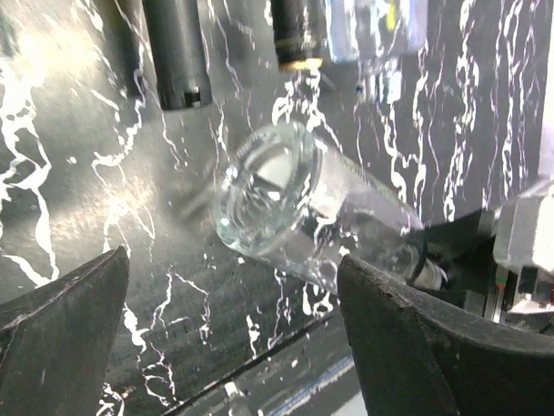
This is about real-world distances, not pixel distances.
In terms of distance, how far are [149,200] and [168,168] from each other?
0.083 feet

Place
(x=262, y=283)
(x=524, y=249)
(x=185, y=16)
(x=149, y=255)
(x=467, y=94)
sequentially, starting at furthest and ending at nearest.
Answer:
(x=467, y=94), (x=262, y=283), (x=149, y=255), (x=524, y=249), (x=185, y=16)

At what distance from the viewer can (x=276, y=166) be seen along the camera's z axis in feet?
0.772

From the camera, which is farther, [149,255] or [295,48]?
[149,255]

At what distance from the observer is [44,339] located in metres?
0.081

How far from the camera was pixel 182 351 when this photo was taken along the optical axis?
29.9 cm

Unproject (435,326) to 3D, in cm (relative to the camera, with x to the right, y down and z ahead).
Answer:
(3.0, 2.3, 7.9)

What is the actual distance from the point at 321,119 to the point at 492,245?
0.163 metres

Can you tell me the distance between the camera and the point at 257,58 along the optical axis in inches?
11.58

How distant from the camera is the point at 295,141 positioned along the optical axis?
0.778 ft

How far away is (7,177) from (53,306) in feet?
0.514

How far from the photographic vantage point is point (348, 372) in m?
0.449

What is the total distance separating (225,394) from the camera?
340 mm

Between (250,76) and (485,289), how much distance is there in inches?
8.79

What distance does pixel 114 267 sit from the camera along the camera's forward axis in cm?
12.8

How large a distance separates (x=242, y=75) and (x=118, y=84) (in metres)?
0.093

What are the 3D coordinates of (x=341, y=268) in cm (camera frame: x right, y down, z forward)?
(2.3, 2.2, 14.4)

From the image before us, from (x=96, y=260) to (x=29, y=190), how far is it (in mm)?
124

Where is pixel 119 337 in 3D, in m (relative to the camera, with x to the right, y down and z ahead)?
(-0.109, 0.090, 0.262)

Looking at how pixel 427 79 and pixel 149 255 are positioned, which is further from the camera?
pixel 427 79

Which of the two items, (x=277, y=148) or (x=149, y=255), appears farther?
(x=149, y=255)

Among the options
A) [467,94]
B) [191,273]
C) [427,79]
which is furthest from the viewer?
[467,94]

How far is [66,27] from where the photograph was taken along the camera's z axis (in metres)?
0.208
